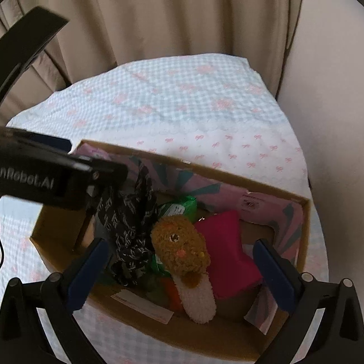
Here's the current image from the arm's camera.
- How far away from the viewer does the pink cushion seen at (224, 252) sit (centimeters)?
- 16.5 cm
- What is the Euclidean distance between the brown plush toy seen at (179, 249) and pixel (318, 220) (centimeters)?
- 24.8 cm
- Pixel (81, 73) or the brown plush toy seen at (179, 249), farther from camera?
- pixel (81, 73)
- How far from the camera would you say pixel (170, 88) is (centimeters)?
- 39.6 cm
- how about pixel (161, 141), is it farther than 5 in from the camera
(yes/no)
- yes
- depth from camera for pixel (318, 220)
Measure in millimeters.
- 223 mm
